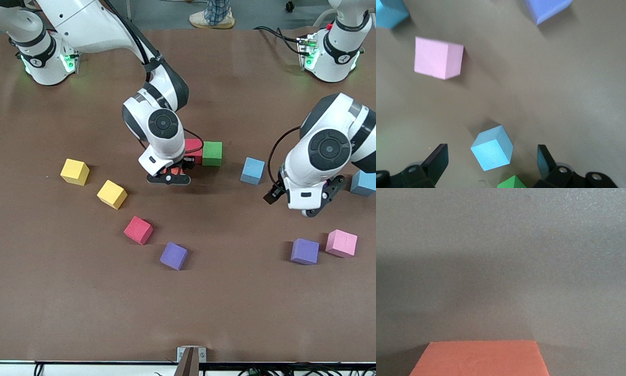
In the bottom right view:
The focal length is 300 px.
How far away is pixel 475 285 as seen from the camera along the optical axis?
15.7 centimetres

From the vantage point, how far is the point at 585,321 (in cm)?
16.2

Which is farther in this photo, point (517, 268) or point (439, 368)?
point (517, 268)

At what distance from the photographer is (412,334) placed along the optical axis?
163mm

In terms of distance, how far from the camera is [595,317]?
0.532 feet

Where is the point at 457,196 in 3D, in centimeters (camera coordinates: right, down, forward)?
(-2.1, -4.2, 15.0)

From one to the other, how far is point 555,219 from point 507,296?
0.05 meters

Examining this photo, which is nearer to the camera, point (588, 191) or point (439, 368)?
point (439, 368)

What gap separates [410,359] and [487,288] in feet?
0.20

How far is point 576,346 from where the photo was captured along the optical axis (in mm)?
165

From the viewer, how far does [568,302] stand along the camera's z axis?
160 mm

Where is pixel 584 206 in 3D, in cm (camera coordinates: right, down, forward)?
(4.2, -3.8, 15.1)

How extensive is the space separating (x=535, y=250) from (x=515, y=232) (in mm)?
14

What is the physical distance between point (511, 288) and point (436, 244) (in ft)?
0.15

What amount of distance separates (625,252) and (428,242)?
0.332 feet

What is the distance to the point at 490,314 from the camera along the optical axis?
0.524ft

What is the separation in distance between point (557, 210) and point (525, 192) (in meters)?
0.02

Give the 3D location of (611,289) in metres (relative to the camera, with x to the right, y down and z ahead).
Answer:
(0.059, 0.004, 0.159)

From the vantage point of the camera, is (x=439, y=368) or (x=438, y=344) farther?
(x=438, y=344)

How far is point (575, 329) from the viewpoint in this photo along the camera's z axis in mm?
163

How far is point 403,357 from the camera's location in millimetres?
166
